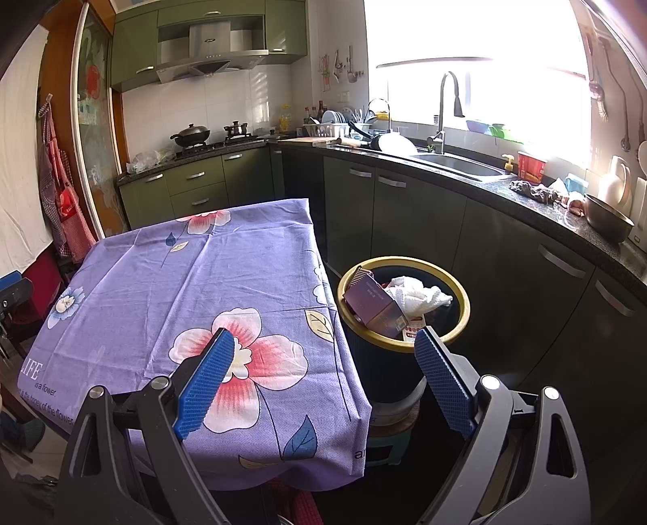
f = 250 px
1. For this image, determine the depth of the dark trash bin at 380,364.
It's roughly 38.6 centimeters from the lens.
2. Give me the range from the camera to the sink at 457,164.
The depth is 91.3 centimeters.
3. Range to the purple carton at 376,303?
34.6 centimeters, roughly.
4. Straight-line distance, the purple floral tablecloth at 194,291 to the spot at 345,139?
93.5 centimeters
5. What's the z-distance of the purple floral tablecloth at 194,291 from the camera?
35.6 centimeters, roughly.
